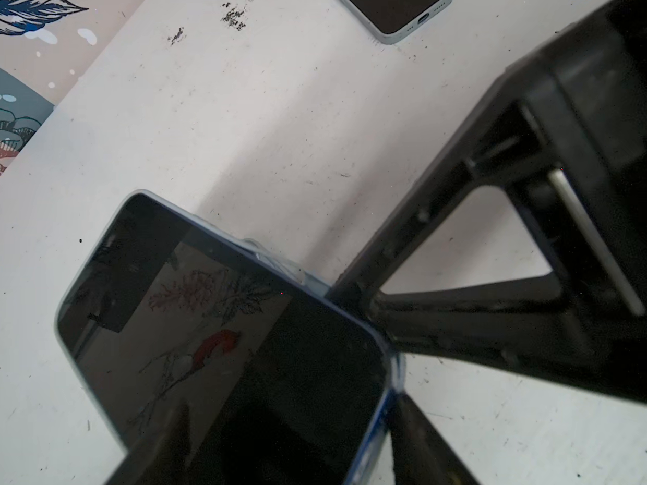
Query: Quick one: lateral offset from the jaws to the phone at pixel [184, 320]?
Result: left 3.6cm
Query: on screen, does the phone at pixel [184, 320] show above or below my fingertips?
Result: above
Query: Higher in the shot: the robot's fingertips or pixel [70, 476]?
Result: the robot's fingertips
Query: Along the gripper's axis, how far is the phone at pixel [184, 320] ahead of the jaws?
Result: approx. 3.8cm
